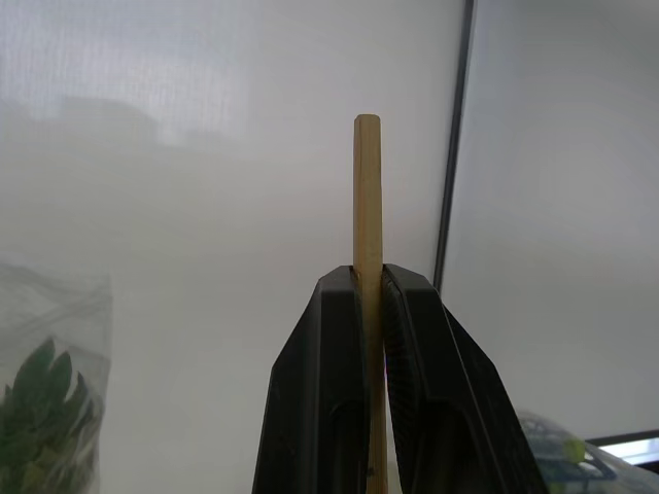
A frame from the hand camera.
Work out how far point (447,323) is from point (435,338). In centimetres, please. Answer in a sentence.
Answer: From point (447,323) to point (435,338) it is 0.5 centimeters.
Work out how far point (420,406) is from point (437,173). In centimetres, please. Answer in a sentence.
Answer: From point (420,406) to point (437,173) it is 54.6 centimeters.
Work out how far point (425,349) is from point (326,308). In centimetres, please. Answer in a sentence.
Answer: From point (425,349) to point (326,308) it is 1.8 centimeters.
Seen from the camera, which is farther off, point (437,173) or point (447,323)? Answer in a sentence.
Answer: Comparing point (447,323) and point (437,173), the more distant object is point (437,173).
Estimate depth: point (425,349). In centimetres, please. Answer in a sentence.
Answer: Point (425,349) has a depth from the camera of 6.6 centimeters.
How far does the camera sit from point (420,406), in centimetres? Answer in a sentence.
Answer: The distance from the camera to point (420,406) is 6.1 centimeters.
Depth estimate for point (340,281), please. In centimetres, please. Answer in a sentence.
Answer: The distance from the camera to point (340,281) is 8.4 centimeters.
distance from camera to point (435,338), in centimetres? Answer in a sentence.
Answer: Looking through the camera, point (435,338) is about 6.8 centimeters away.
